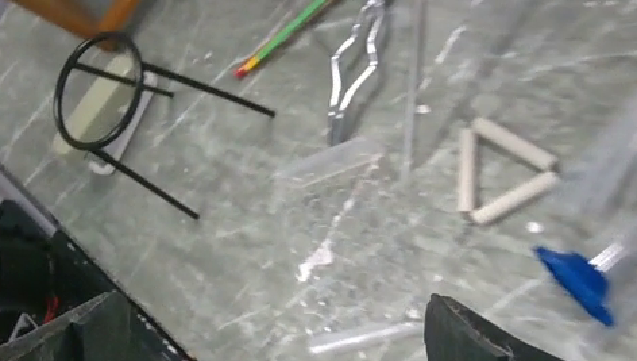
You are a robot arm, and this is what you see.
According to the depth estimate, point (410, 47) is 43.4 cm from the camera.
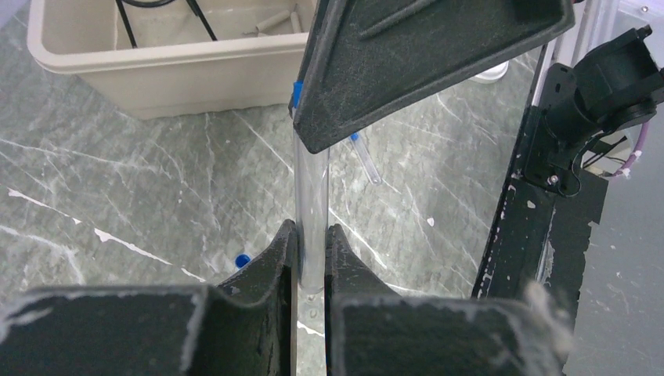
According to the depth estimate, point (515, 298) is 39.3 cm from the camera.
